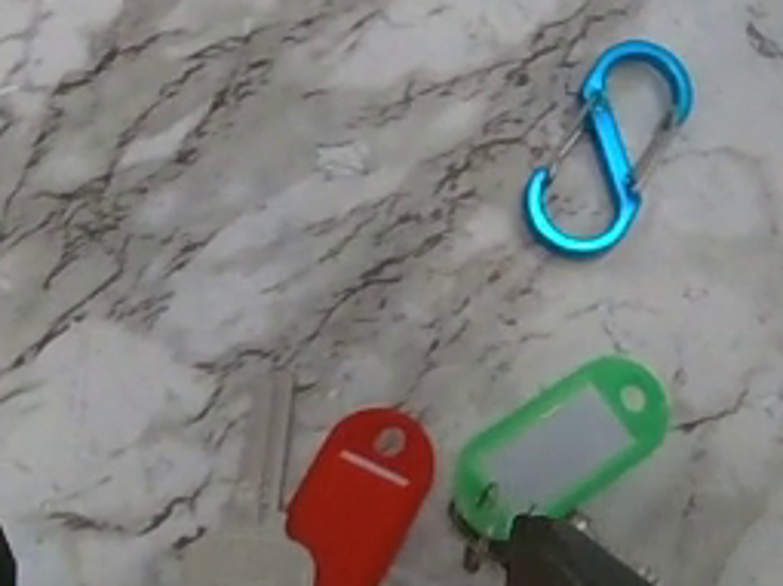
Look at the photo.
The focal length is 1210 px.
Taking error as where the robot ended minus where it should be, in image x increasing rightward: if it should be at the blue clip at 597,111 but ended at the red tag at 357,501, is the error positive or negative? Negative
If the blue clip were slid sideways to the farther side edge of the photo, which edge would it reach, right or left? Left
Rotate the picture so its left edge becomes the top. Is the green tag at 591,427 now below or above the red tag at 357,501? Below
